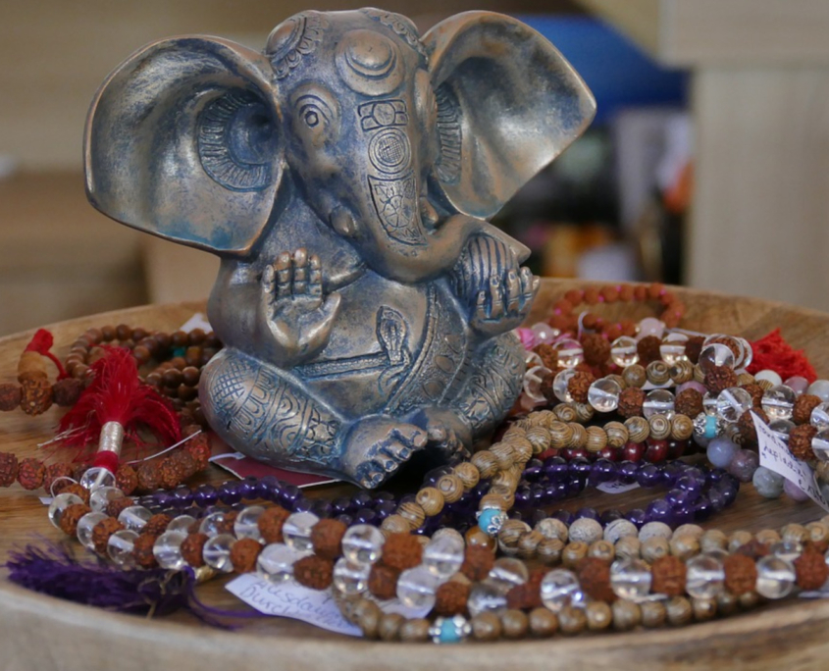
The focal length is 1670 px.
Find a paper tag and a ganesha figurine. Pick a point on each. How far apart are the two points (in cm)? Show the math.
Paper tag: at (291, 602), depth ~ 46.5 cm
Ganesha figurine: at (343, 221), depth ~ 51.6 cm
Gap across the image ~ 11.0 cm
Depth gap = 51.6 - 46.5 = 5.1 cm
Total distance = sqrt(gap across the image**2 + depth gap**2) = sqrt(11.0**2 + 5.1**2) = 12.1 cm
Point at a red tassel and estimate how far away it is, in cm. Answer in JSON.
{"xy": [119, 404], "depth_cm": 56.0}
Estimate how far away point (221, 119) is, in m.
0.536
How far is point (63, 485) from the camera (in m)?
0.527
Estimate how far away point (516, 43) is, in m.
0.554
